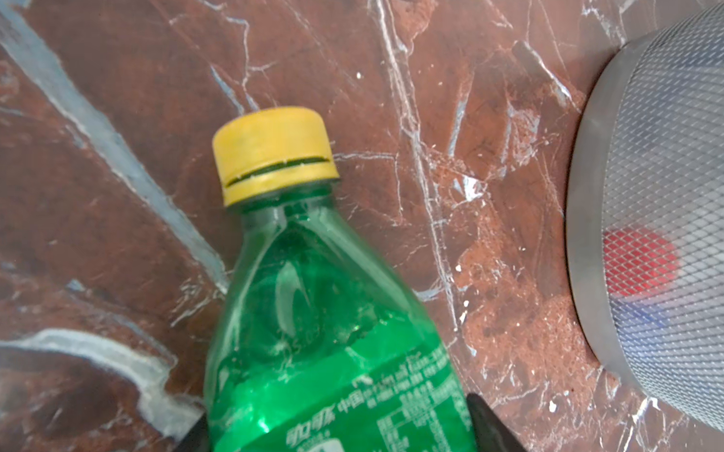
The z-distance from the camera to the surface at x=217, y=92 is 3.7 inches.
Measured from the camera, the surface at x=108, y=407 is 3.2 inches away.
From where the picture was taken, the surface at x=552, y=171 is about 6.8 inches away.
Going straight from the surface at x=217, y=92 to the surface at x=233, y=216 covers 1.3 inches.
Seen from the camera, the surface at x=506, y=88 lies further off than the surface at x=229, y=72 by about 2.3 inches.
